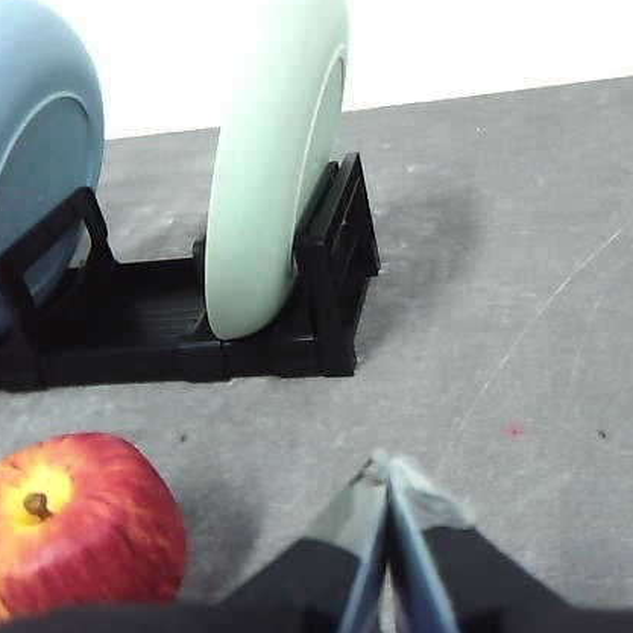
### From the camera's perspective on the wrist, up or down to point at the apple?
Down

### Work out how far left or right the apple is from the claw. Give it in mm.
Left: 100 mm

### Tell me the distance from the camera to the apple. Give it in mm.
214 mm

